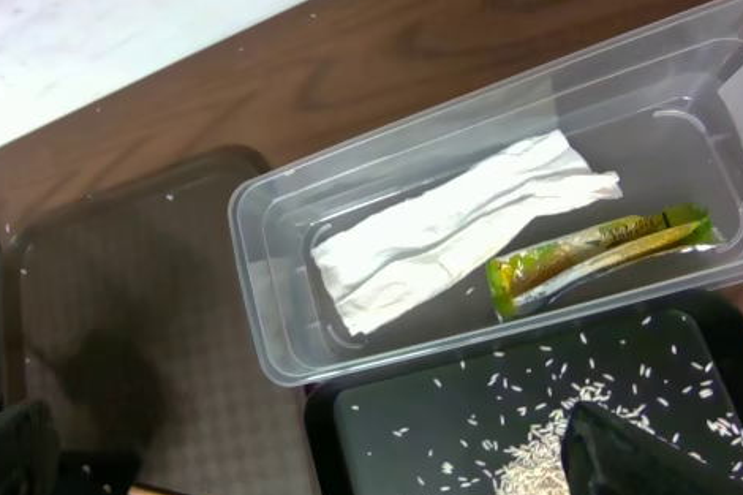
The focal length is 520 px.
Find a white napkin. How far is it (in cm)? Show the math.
Position in the image: (451, 226)
Edge pixels: (331, 295), (584, 160)
Size in the image = √((584 - 331)² + (295 - 160)²) = 287 px
Real size ≈ 19.7 cm
Depth = focal length · real size / size in the image = 520 · 19.7 / 287 = 35.7 cm
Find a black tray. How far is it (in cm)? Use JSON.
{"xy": [403, 434], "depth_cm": 36.9}
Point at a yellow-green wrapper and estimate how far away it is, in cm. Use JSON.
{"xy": [593, 252], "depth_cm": 32.6}
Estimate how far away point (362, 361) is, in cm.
32.3
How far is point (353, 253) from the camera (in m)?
0.391
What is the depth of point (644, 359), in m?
0.325
